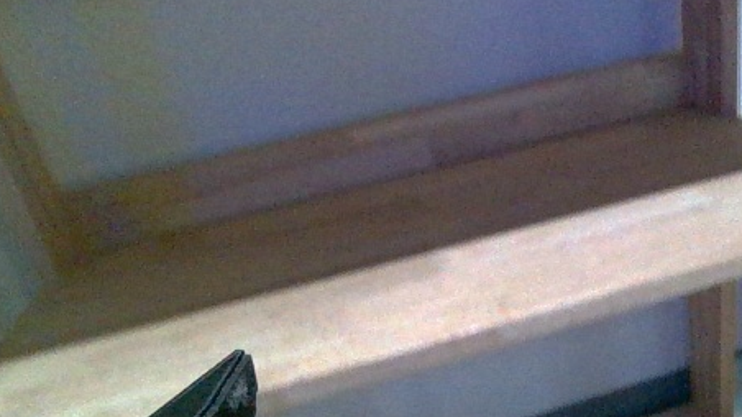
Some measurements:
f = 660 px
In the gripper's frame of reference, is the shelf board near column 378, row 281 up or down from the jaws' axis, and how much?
Down by 180 millimeters.
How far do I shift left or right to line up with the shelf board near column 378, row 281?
Left by 67 millimeters.
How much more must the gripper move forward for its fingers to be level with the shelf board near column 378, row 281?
287 millimeters.
